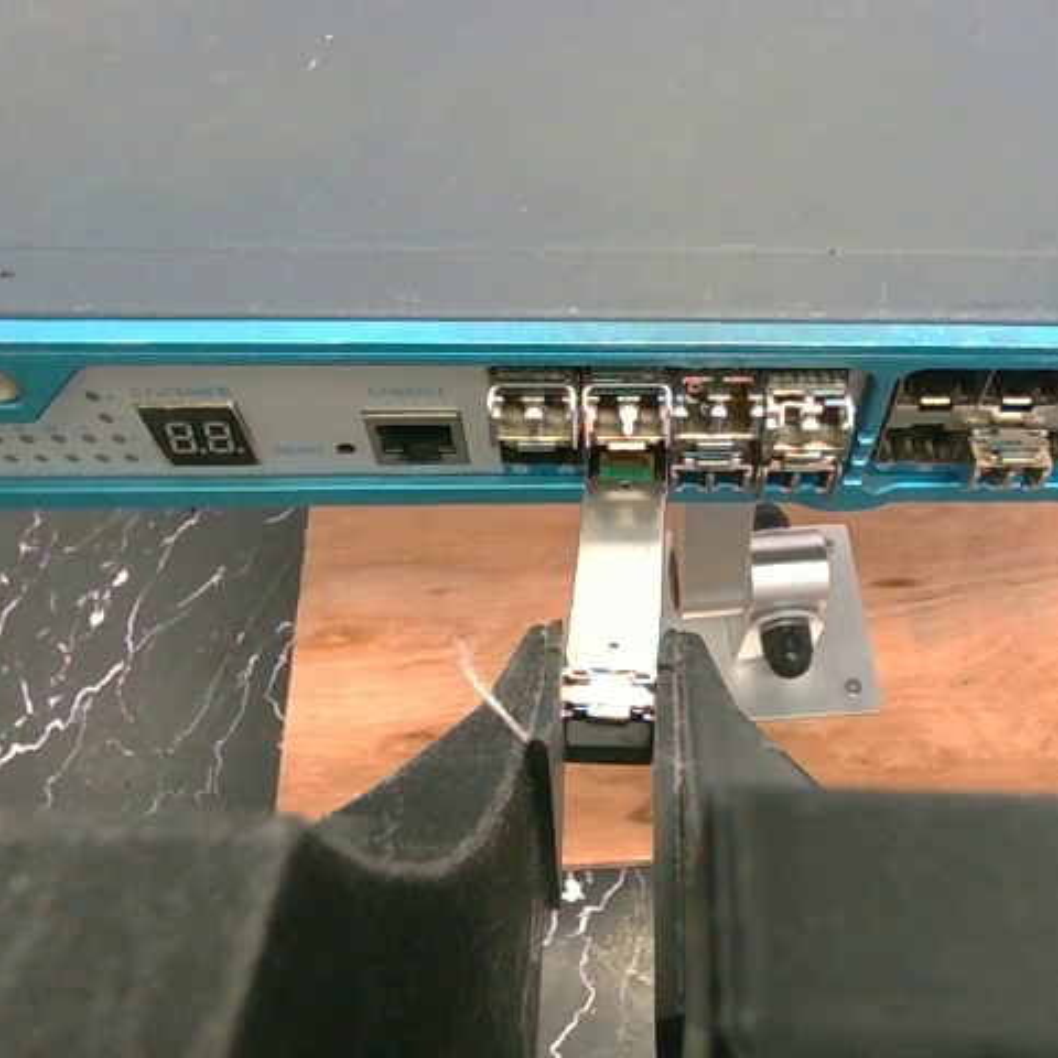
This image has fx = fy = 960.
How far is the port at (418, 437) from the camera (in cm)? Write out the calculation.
Real size ≈ 1.5 cm
Opposite edges: (369, 437), (461, 437)
Size in pixels = 461 − 369 = 92 px
Distance from the camera = focal length × real size ÷ size in pixels = 960 × 1.5 ÷ 92 = 15.7 cm
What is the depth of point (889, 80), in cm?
18.5
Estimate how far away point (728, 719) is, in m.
0.103
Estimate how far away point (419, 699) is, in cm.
43.3
